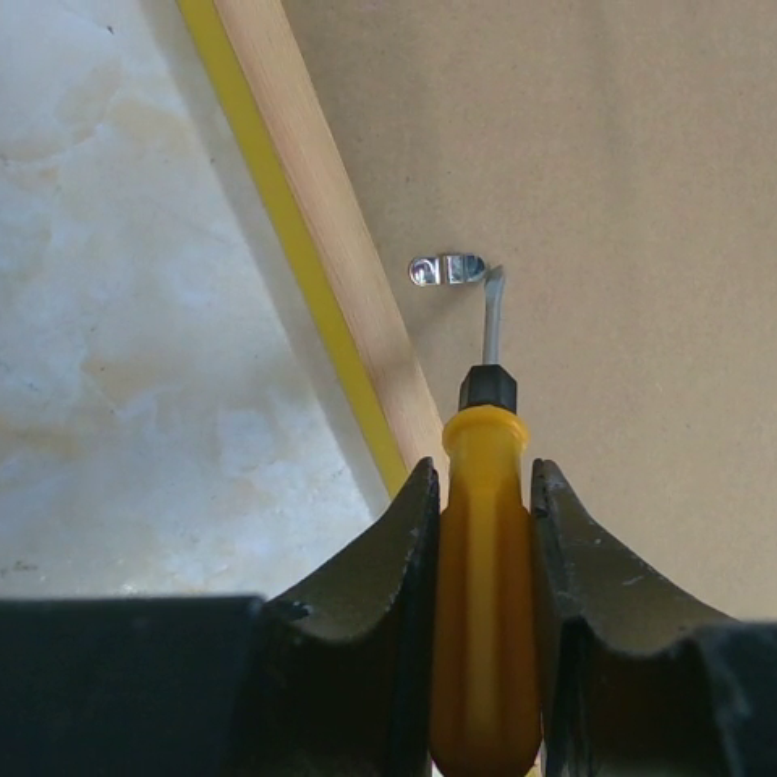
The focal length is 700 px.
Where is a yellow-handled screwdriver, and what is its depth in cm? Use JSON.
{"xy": [486, 703], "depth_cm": 9.8}
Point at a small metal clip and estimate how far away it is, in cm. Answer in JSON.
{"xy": [447, 267], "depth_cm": 19.7}
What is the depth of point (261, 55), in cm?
16.0
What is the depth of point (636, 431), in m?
0.25
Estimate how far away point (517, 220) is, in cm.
21.1
